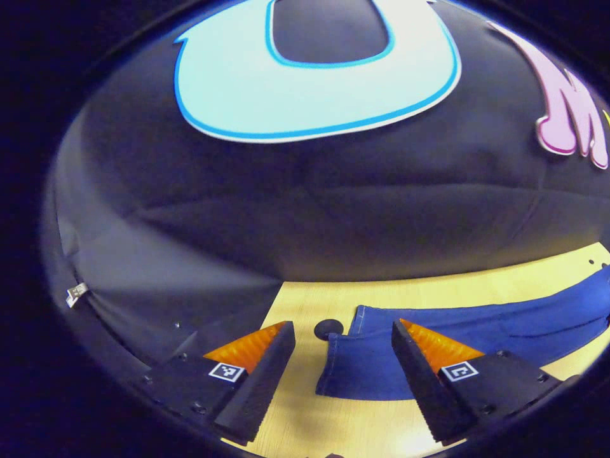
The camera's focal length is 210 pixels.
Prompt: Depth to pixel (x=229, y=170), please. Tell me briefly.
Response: Pixel (x=229, y=170) is at a depth of 231 mm.

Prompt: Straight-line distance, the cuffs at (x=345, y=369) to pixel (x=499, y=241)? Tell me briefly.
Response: Taking depth into account, the cuffs at (x=345, y=369) and pixel (x=499, y=241) are 358 mm apart.

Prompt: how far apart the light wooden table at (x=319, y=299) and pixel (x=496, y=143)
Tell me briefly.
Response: Between the light wooden table at (x=319, y=299) and pixel (x=496, y=143), the distance is 422 mm.

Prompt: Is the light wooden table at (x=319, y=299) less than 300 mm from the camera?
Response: Nope

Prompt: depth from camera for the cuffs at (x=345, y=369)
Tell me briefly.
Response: The distance from the camera to the cuffs at (x=345, y=369) is 235 mm.

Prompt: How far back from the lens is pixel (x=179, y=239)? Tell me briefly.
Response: Relative to the camera, pixel (x=179, y=239) sits at a depth of 366 mm.

